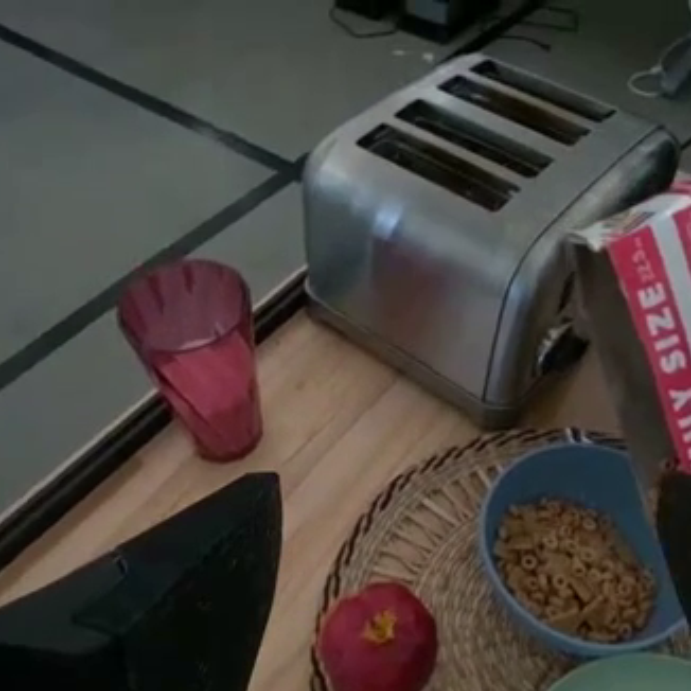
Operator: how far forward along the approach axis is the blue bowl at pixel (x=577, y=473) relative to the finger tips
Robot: Around 35.4 centimeters forward.
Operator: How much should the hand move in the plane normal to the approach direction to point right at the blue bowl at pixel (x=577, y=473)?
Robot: Aligning the claw with the blue bowl at pixel (x=577, y=473) in the gripper's own frame takes 10.4 centimeters to the right and 17.4 centimeters down.
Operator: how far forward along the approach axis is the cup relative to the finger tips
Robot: Around 37.1 centimeters forward.
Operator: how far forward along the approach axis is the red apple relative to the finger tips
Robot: Around 22.9 centimeters forward.
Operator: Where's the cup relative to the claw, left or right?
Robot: Left, I think.
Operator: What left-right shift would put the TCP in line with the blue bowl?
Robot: 10.4 centimeters to the right to line up with the blue bowl.
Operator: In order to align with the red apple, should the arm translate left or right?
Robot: Hmm, left.
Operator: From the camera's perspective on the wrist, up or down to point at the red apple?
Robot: That's a move down.
